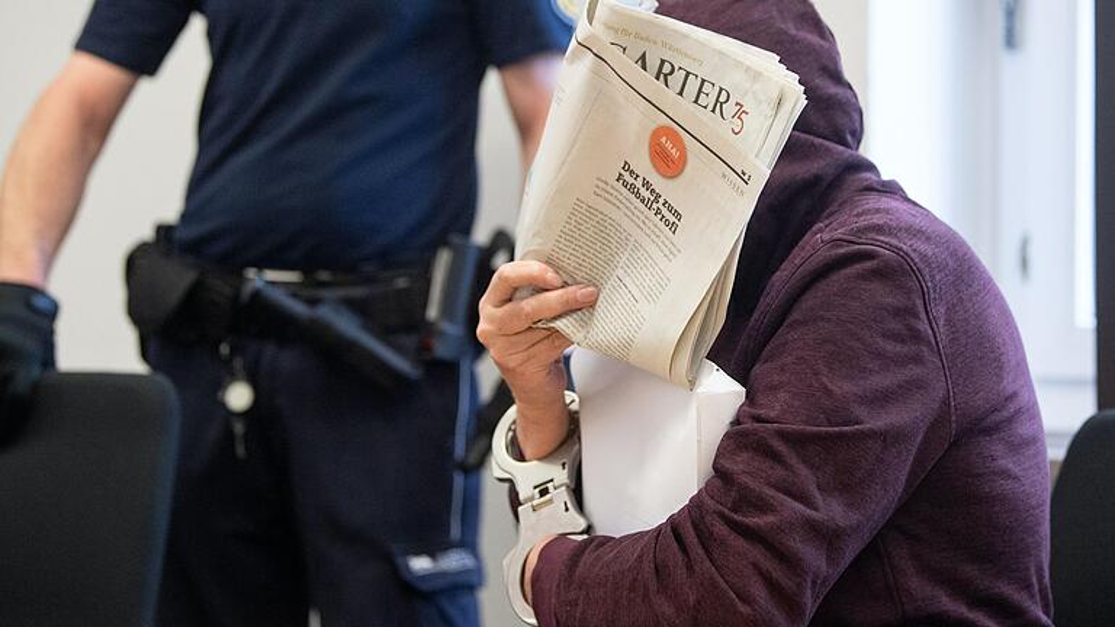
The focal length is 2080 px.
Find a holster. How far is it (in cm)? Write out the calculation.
Position in the image: (177, 293)
Opposite edges: (125, 263), (231, 325)
Size in the image = sqrt((231 - 125)**2 + (325 - 263)**2) = 123 px
True size ~ 15.6 cm
Distance from the camera = focal length * true size / size in the image = 2080 * 15.6 / 123 = 263.8 cm
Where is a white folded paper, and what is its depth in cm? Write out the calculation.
Position in the image: (646, 439)
Opposite edges: (600, 533), (704, 360)
Size in the image = sqrt((704 - 600)**2 + (533 - 360)**2) = 202 px
True size ~ 18.9 cm
Distance from the camera = focal length * true size / size in the image = 2080 * 18.9 / 202 = 194.6 cm
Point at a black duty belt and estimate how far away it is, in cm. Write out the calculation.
Position in the image: (283, 309)
Opposite edges: (129, 286), (420, 330)
Size in the image = sqrt((420 - 129)**2 + (330 - 286)**2) = 294 px
True size ~ 37.3 cm
Distance from the camera = focal length * true size / size in the image = 2080 * 37.3 / 294 = 263.9 cm
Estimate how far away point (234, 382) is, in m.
2.625
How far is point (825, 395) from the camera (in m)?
1.838
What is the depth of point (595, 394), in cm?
200.9
